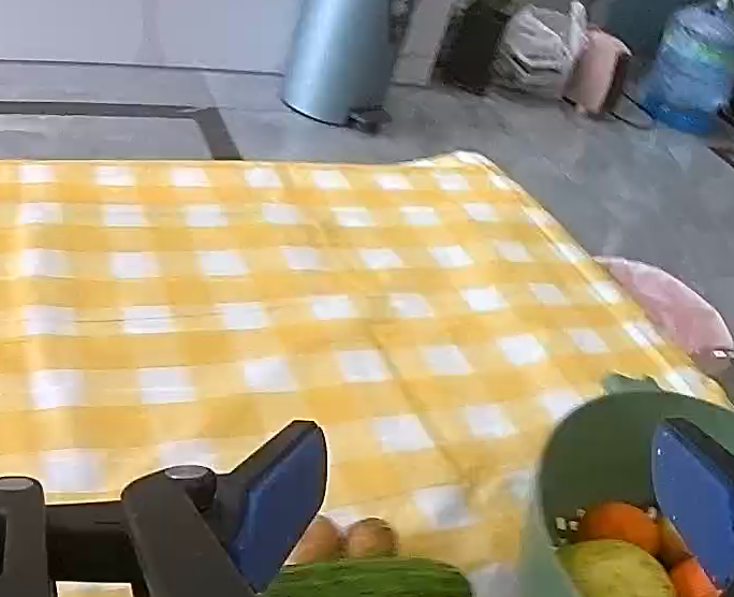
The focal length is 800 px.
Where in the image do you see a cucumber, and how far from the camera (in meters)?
(367,596), 0.322 meters

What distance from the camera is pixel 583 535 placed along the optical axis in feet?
1.27

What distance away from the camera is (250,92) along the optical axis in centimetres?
173.3

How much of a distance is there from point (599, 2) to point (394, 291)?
84.41 inches

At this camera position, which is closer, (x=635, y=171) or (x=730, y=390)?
(x=730, y=390)

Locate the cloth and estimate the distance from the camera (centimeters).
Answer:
[58, 302], 46.2 centimeters

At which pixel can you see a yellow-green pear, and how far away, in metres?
(618, 591), 0.322 metres

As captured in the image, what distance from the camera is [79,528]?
93 mm

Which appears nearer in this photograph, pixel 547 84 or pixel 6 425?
pixel 6 425

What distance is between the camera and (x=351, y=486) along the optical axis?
1.349 ft

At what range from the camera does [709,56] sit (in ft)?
7.26

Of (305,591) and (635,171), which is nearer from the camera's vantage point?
(305,591)

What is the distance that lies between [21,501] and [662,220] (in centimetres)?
186.2

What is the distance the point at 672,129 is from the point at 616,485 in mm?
2206

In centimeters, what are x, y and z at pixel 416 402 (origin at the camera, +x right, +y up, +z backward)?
(2.9, -6.2, -47.6)

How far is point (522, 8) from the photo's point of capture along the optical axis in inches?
87.59

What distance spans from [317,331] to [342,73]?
1.25 m

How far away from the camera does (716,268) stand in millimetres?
1665

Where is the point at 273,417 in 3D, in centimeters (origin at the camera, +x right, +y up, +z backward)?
(-5.3, -6.5, -43.9)

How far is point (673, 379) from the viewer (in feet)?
1.83

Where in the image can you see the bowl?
(571, 558)
